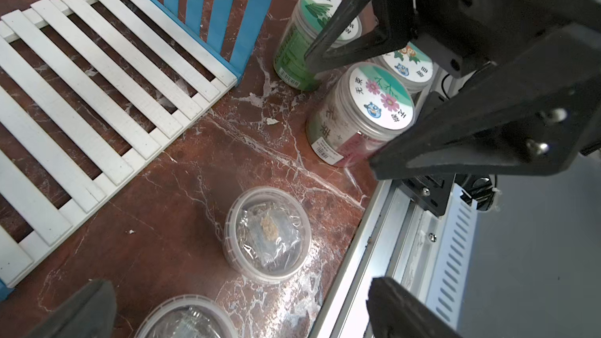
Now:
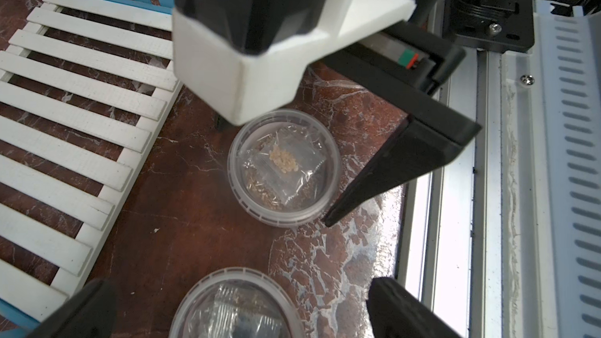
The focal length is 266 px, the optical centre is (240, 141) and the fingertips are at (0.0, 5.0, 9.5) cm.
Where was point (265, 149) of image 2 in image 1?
[259, 215]
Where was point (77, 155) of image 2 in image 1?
[84, 131]
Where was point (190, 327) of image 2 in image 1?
[155, 333]
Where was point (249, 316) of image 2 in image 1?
out of view
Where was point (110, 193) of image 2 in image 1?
[106, 183]
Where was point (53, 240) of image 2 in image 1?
[38, 202]
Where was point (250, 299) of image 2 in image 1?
[205, 326]
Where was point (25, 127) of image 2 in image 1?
[40, 78]
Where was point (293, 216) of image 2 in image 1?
[263, 276]
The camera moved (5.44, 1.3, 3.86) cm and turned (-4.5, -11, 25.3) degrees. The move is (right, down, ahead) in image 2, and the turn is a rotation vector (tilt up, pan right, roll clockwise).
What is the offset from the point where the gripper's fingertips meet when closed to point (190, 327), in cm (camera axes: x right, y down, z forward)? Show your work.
In image 1: (155, 333)
Lens distortion: small
Corrected for the turn = (155, 333) rotated by (4.5, 11, -25.3) degrees = (289, 307)
Parallax in x = 289 - 190 = 99 px
Pixels from centre = 289 - 240 = 49 px
Depth = (focal length · move right - pixels from centre · move ahead) / parallax = (266 · 5.44 - 49 · 3.86) / 99 = (1447.04 - 189.14) / 99 = 1257.9 / 99 = 12.7 cm
Right of the camera ≈ -2.4 cm
Down from the camera ≈ 8.3 cm
Offset = (right, down, depth) - fingertips = (-2.4, 8.3, 12.7) - (0.0, 5.0, 9.5) = (-2.4, 3.3, 3.2) cm
Between the fingers? no
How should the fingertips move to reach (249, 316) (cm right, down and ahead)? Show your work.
In image 1: out of view, so can't triangulate
Estimated depth ≈ 13.6 cm
Right of the camera ≈ 0.5 cm
Down from the camera ≈ 8.4 cm
Offset = (right, down, depth) - fingertips = (0.5, 8.4, 13.6) - (0.0, 5.0, 9.5) = (0.5, 3.4, 4.1) cm
Between the fingers? no
